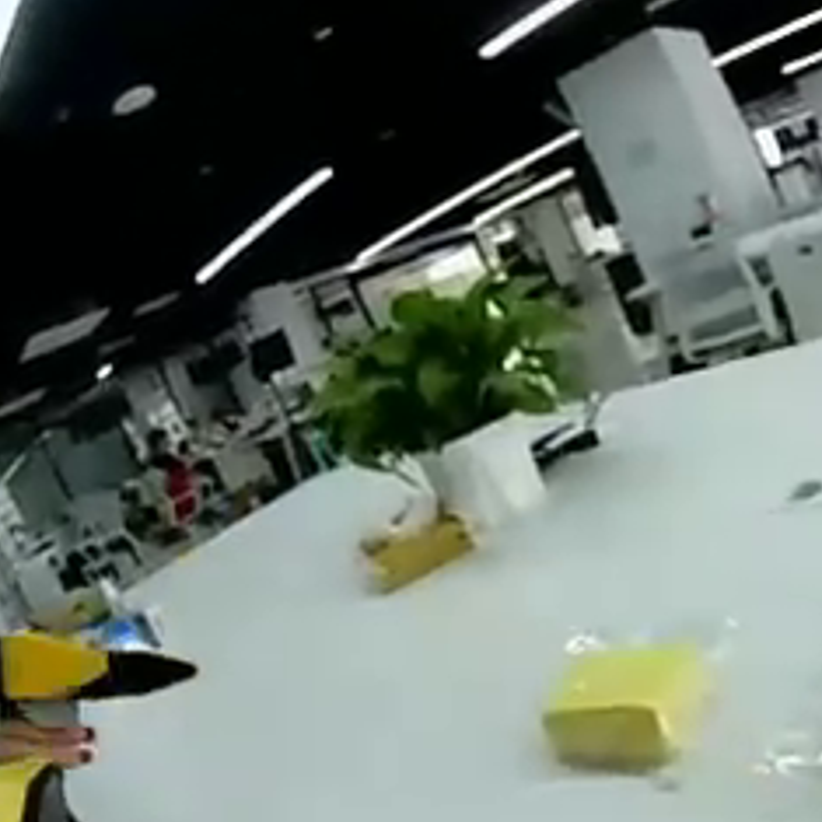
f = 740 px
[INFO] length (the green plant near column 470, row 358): 36.2 centimeters.
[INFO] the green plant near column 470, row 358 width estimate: 19.4 centimeters.
